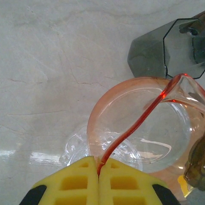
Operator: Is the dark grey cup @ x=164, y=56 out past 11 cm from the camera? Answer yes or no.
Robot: Yes
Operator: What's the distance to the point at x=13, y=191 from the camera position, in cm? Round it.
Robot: Approximately 27 cm
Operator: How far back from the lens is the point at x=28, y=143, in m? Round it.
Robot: Approximately 0.27 m
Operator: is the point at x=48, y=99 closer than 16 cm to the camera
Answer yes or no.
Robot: No
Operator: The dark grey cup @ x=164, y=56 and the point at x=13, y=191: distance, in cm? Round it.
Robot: Approximately 31 cm
